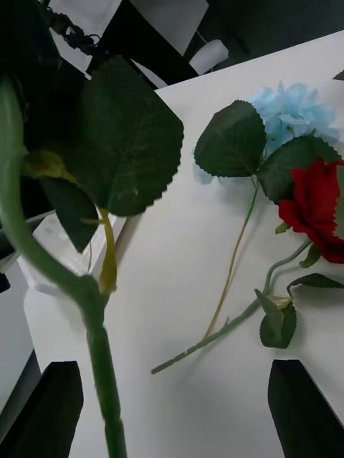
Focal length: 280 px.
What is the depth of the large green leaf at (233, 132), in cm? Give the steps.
Physical size ≈ 8.6 cm
Endpoints: (221, 176), (243, 100)
Size in pixels = √((243 - 221)² + (176 - 100)²) = 79 px
Distance from the camera = focal length × physical size / size in pixels = 280 × 8.6 / 79 = 30.5 cm
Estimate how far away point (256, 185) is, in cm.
36.1
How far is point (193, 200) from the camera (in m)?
0.445
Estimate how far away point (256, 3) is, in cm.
189.6
